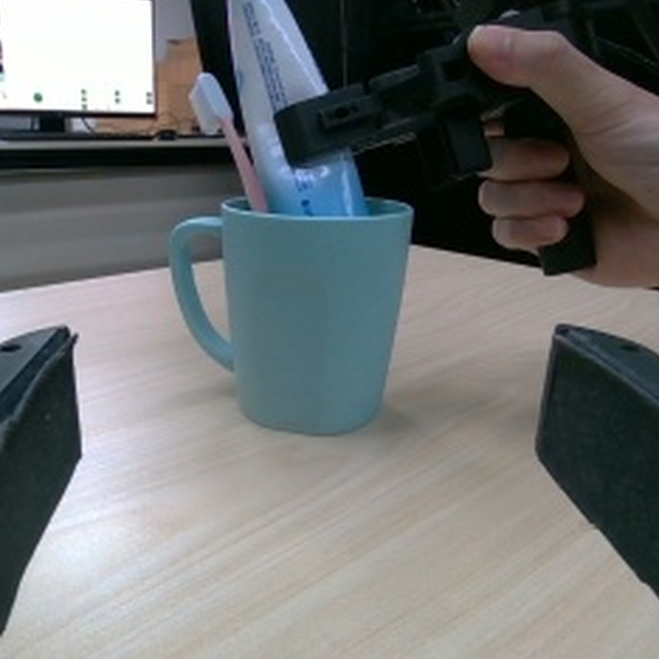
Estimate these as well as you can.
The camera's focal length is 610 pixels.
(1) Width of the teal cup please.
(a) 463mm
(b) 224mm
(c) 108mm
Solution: c
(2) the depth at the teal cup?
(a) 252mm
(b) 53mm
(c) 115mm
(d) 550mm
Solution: a
